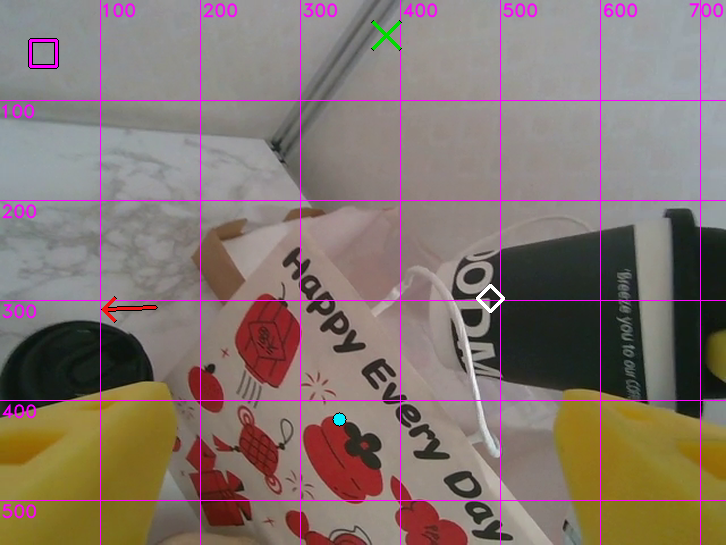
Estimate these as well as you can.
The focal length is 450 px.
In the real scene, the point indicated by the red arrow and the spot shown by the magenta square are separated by 28.8 cm, point to point.
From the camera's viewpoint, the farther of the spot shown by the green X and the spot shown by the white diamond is the spot shown by the green X.
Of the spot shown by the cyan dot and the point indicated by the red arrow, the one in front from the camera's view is the spot shown by the cyan dot.
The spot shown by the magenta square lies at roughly 46.9 cm from the camera.
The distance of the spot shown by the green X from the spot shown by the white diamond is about 63.6 cm.
